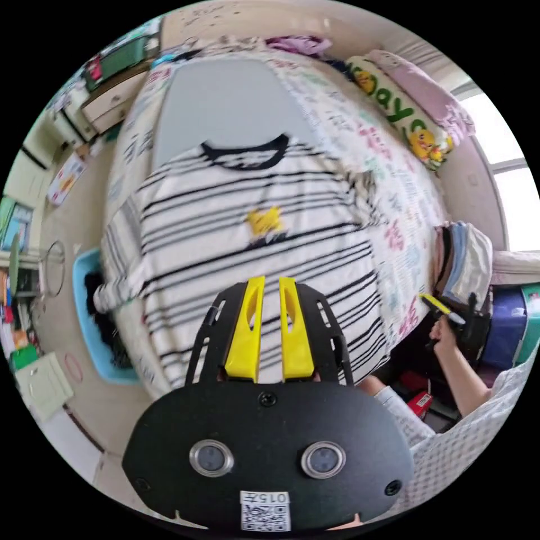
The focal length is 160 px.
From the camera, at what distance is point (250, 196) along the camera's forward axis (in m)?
0.30

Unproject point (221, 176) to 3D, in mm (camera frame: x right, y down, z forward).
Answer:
(-106, -208, 285)

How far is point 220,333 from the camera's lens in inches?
3.01

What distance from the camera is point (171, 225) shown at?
262 millimetres

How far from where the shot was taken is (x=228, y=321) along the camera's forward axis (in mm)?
83

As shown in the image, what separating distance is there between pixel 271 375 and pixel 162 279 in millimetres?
297

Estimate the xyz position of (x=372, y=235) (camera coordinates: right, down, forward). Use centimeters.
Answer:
(29.6, -11.9, 40.2)

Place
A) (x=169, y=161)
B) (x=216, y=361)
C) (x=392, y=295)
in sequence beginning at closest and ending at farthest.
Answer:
(x=216, y=361) < (x=169, y=161) < (x=392, y=295)

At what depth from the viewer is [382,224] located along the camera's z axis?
42.1 cm

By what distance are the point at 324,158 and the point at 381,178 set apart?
0.876ft

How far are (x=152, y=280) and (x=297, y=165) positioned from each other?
0.41 metres

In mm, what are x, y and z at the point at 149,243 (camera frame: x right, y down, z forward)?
(-238, -64, 251)

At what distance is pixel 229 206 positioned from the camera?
29.0cm

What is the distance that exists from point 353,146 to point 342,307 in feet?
1.81

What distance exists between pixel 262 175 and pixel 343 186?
222mm

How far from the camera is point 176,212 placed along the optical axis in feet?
0.86

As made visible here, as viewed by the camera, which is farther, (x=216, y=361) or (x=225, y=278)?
(x=225, y=278)

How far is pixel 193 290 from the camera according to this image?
27.1cm

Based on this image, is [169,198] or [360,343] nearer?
[169,198]

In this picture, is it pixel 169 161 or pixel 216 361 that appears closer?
pixel 216 361

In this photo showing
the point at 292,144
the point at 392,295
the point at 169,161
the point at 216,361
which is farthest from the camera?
the point at 392,295

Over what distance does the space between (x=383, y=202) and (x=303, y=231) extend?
0.36 meters

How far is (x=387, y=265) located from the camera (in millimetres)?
424
